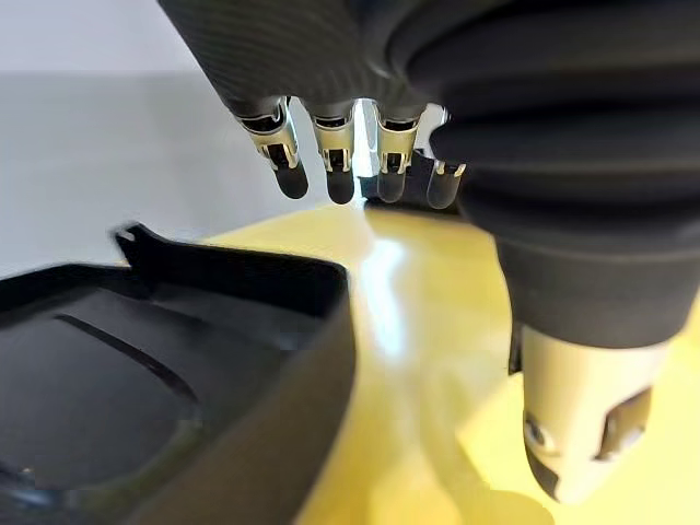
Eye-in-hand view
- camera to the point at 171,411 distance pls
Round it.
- 19 centimeters
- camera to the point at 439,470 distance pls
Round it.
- 15 centimeters
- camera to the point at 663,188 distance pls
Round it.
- 5 centimeters
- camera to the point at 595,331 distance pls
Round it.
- 6 centimeters
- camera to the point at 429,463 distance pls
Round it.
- 16 centimeters
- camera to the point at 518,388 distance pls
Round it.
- 18 centimeters
